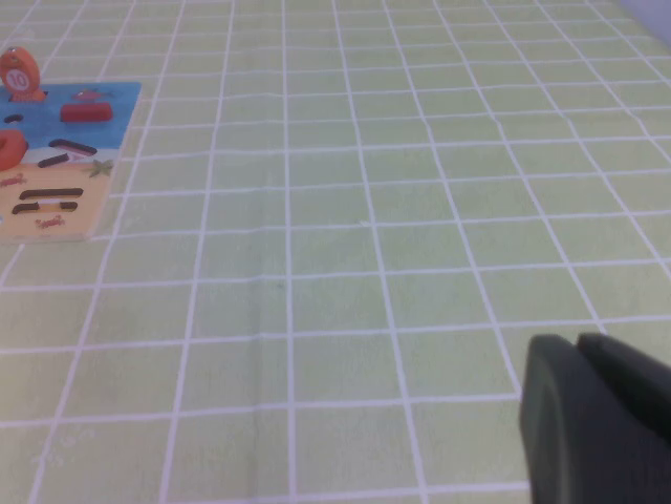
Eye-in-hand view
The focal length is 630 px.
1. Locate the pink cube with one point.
not in view
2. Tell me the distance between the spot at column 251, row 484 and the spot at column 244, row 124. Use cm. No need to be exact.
27 cm
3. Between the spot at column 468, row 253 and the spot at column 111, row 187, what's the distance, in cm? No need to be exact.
21 cm
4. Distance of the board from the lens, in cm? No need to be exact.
38 cm
